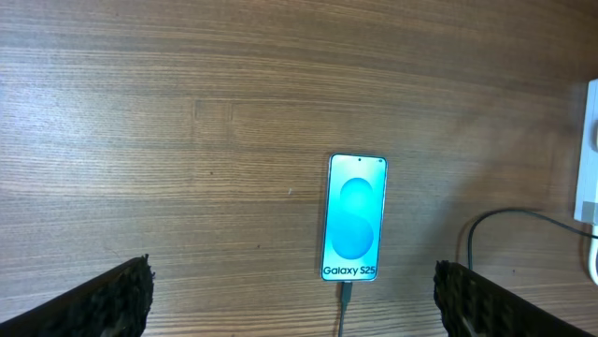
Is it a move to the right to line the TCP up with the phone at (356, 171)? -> yes
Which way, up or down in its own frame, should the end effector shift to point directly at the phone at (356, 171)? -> down
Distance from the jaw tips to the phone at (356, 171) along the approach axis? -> 239 mm
